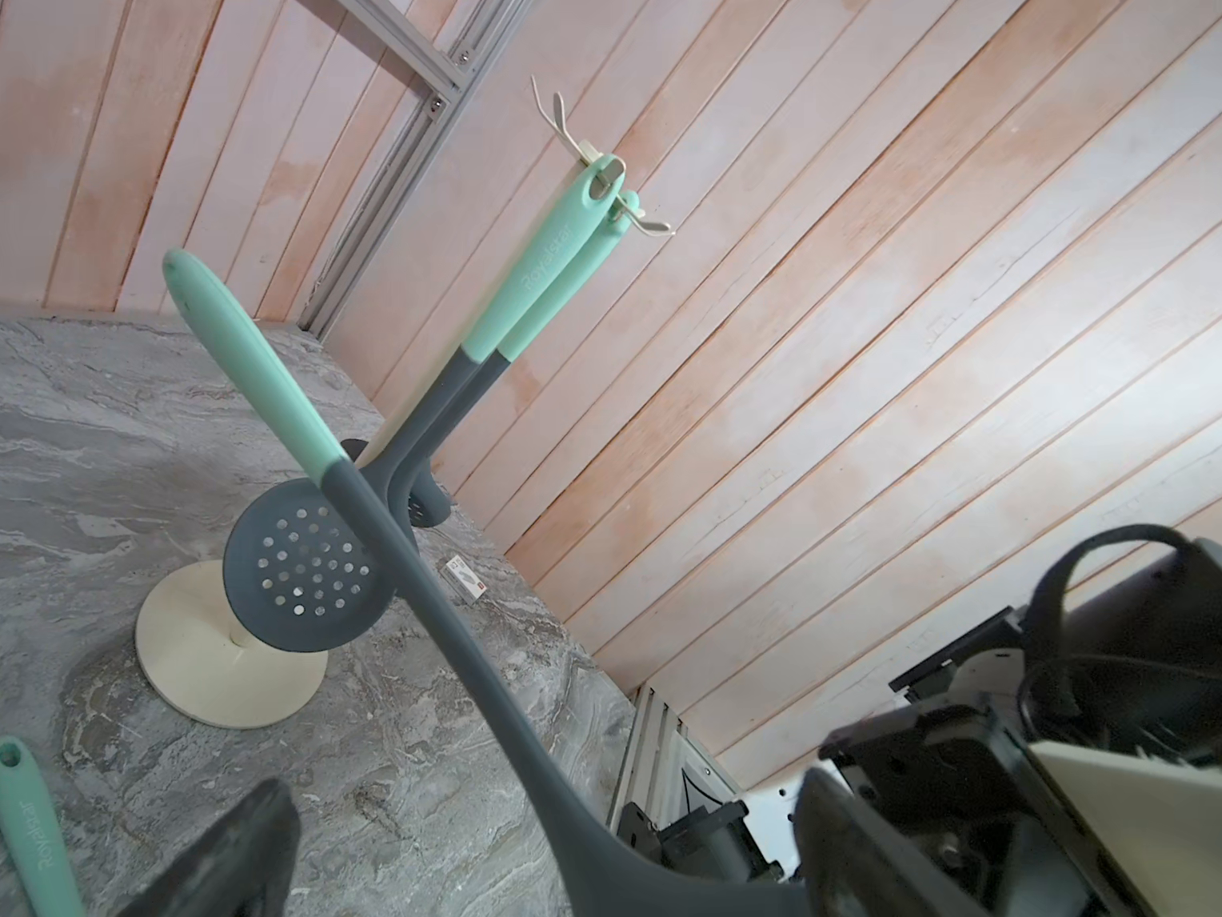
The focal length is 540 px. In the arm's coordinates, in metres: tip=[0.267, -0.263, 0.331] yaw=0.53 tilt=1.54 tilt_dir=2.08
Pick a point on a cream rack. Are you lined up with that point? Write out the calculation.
Cream rack: pixel (233, 666)
Where the gripper would land if lowered straight down: below the image
Gap right in the image ≈ -0.051 m
Gap up in the image ≈ 0.233 m
Image right, in the arm's axes = (cos(yaw), sin(yaw)) = (cos(0.53), sin(0.53)) = (0.863, 0.506)
Image up, in the arm's axes = (-sin(yaw), cos(yaw)) = (-0.506, 0.863)
Move = gap right × image right + gap up × image up = -0.051 × (0.863, 0.506) + 0.233 × (-0.506, 0.863) = (-0.162, 0.175) m
New position = tip + move = (0.267, -0.263) + (-0.162, 0.175) = (0.105, -0.088) m
Distance to move = √((-0.162)² + 0.175²) = 0.238 m
Lined up (within 0.02 m)? 0.238 ≥ 0.02, so no
